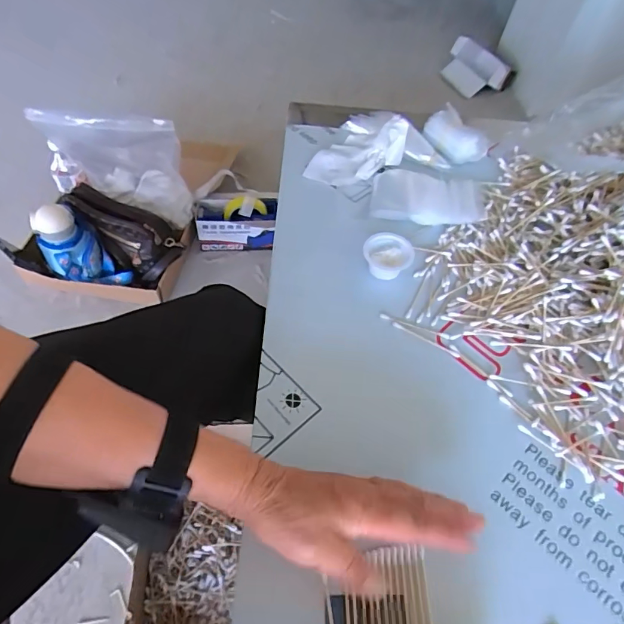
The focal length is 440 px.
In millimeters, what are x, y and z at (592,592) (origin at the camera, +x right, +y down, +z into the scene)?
(210, 210, 332)

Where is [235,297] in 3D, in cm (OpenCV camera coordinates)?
(-7.9, -1.5, 46.3)

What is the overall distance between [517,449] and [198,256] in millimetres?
854

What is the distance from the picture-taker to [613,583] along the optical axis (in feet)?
1.102

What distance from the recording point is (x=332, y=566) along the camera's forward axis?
0.887 ft

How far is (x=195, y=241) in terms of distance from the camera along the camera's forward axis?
42.00 inches

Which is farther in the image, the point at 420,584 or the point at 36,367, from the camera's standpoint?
the point at 36,367

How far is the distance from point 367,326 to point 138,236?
636 mm

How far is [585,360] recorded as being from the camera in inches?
17.51

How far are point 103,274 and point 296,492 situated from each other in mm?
827

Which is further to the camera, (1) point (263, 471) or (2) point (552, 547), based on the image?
(2) point (552, 547)

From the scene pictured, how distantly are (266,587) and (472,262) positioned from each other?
544mm

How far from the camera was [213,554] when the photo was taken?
0.640 metres

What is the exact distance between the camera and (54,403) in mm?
253

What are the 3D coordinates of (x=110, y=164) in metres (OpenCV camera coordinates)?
(-0.422, -0.310, 0.928)

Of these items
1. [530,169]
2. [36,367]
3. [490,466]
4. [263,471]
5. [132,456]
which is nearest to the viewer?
[132,456]

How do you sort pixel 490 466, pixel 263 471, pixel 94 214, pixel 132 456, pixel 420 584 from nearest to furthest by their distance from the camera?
pixel 132 456 < pixel 263 471 < pixel 420 584 < pixel 490 466 < pixel 94 214

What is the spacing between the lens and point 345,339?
45.1 centimetres

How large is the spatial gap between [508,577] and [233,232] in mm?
883

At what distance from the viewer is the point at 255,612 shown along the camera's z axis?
0.635 metres

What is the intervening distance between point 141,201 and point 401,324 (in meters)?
0.743

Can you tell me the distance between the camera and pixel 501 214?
0.553 metres

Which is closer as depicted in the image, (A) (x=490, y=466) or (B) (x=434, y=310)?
(A) (x=490, y=466)
